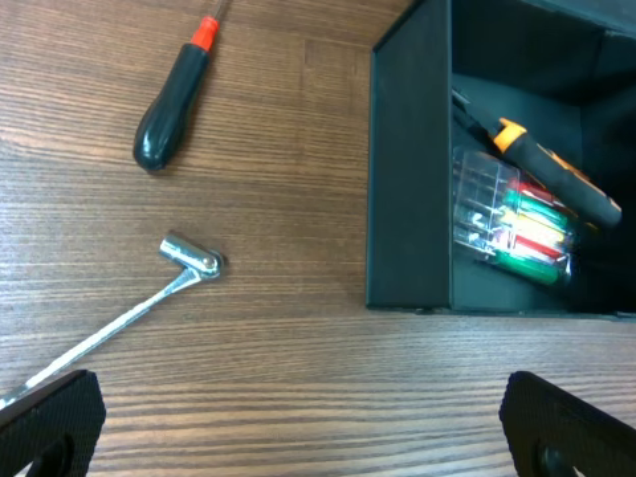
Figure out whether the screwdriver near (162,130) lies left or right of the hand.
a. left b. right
a

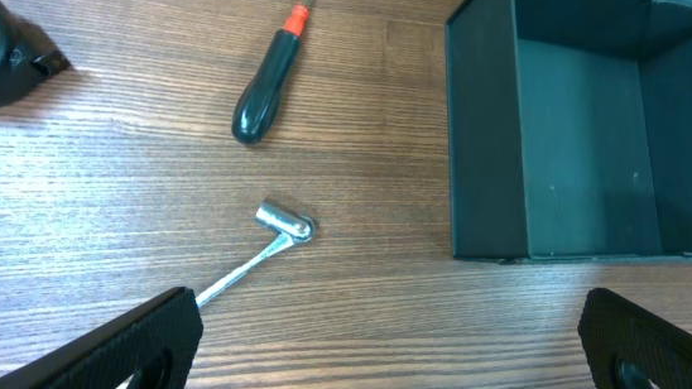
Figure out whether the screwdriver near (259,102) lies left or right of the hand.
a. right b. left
b

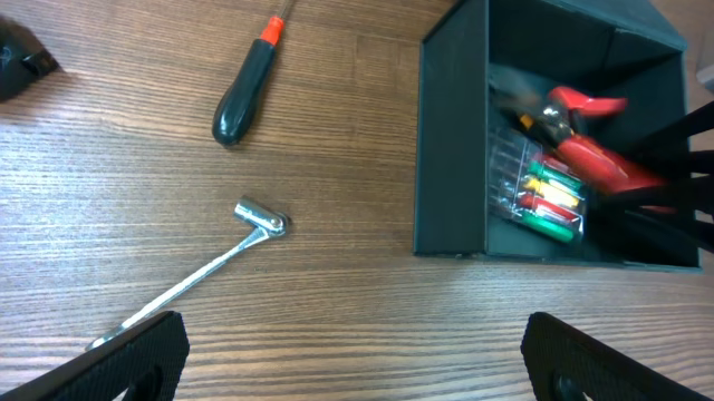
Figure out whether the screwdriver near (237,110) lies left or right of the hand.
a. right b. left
b

